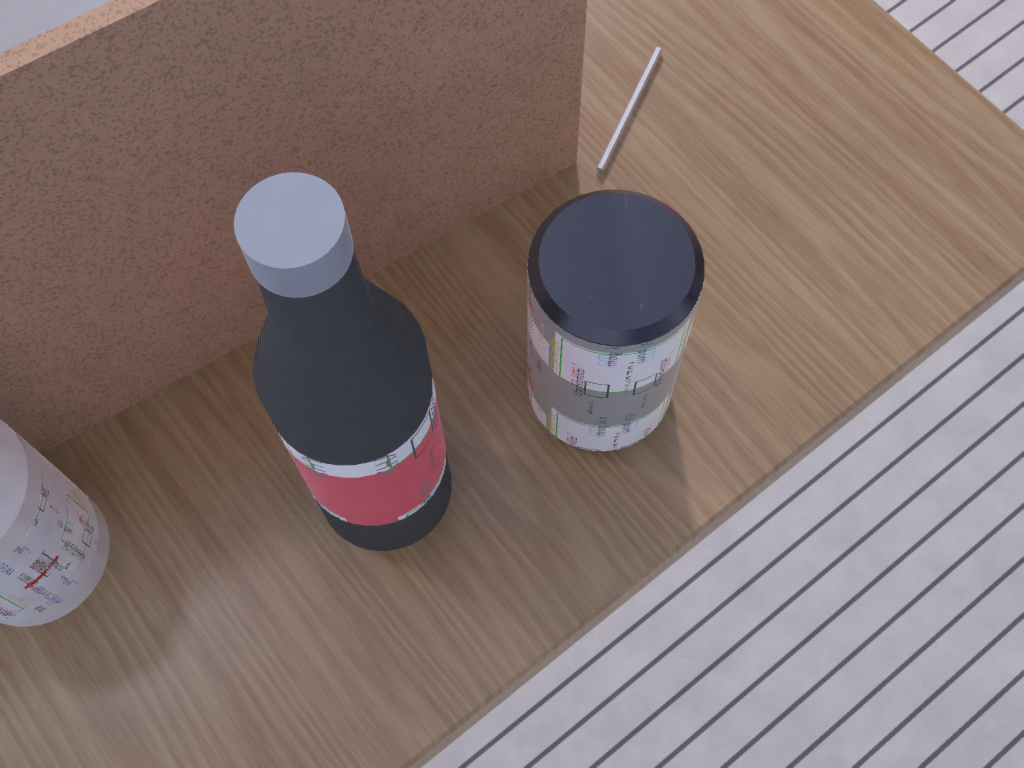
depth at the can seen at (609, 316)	42.7cm.
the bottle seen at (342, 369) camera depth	36.8cm.
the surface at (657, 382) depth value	47.4cm.
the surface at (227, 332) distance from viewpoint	54.3cm.
